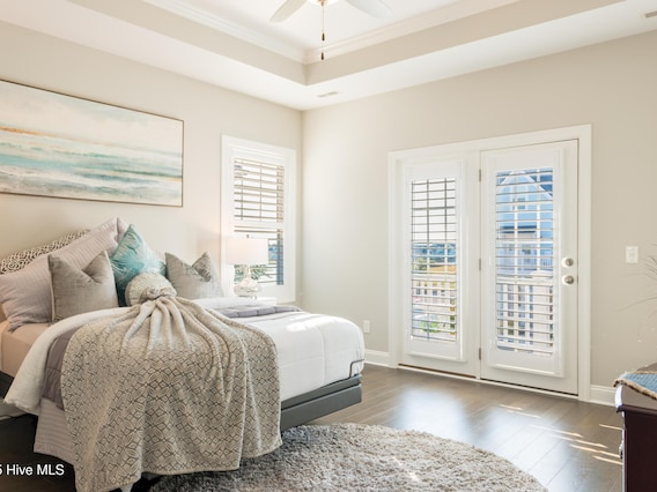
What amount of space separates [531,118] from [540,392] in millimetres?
2283

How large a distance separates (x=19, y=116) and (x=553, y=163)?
405 centimetres

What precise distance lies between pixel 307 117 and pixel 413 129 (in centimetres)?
141

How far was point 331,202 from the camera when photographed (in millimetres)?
5684

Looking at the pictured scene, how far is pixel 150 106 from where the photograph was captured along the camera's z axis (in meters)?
4.48

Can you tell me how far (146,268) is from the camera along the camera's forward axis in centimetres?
374

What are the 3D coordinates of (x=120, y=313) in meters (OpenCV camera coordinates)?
(-1.17, 0.38, 2.94)

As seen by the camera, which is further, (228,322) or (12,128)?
(12,128)

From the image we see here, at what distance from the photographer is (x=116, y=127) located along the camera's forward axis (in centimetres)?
420

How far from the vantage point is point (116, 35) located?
150 inches

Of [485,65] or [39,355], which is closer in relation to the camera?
[39,355]

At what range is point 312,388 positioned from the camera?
9.84 ft

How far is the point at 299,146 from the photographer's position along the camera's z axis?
19.4 feet

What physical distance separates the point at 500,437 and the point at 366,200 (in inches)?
110

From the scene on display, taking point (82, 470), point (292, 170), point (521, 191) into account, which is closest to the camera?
point (82, 470)

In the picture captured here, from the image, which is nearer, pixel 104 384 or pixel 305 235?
pixel 104 384

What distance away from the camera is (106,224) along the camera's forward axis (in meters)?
3.90

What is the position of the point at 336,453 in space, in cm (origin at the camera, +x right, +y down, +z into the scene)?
(4, 119, 297)

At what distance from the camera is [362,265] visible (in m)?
5.44

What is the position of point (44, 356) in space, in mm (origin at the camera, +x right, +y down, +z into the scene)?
(-1473, 573, 2698)

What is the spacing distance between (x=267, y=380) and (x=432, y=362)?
8.83 feet

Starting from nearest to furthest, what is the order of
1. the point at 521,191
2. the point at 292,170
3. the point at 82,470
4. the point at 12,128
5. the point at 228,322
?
the point at 82,470 < the point at 228,322 < the point at 12,128 < the point at 521,191 < the point at 292,170

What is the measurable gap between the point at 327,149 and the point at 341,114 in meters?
0.40
